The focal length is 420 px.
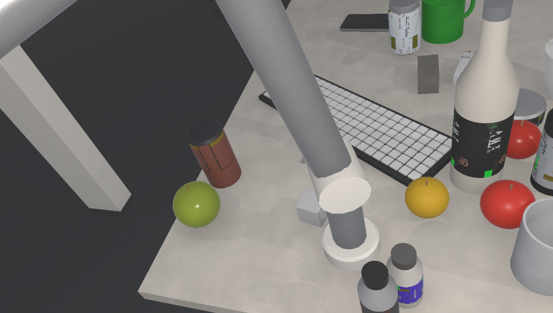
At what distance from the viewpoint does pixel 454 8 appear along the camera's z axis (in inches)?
35.18

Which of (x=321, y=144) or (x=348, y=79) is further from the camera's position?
(x=348, y=79)

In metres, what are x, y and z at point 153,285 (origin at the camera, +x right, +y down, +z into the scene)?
(-0.200, 0.209, 0.681)

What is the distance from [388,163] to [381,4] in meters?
0.607

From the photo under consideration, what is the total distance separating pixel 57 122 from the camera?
1.727m

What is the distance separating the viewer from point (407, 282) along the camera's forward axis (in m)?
0.510

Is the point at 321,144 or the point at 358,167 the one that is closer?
the point at 321,144

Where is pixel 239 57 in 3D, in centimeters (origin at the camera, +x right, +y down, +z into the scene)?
(-25.8, -68.0, 288.7)

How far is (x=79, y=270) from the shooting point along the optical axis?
74.66 inches

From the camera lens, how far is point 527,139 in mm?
642

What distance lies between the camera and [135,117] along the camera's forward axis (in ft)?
8.776

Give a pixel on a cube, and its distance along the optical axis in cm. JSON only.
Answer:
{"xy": [311, 209], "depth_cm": 66.2}

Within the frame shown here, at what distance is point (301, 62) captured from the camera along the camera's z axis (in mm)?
392

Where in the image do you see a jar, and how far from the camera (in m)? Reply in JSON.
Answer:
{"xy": [404, 26], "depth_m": 0.900}

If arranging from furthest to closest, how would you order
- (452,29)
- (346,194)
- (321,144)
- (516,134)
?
(452,29) → (516,134) → (346,194) → (321,144)

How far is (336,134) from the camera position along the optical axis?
1.519ft

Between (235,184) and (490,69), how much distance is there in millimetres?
471

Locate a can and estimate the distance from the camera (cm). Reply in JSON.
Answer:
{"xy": [214, 153], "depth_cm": 73.1}

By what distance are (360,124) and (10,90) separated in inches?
56.23

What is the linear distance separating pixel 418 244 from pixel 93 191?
5.812ft

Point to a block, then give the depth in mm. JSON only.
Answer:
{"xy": [428, 74], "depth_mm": 829}
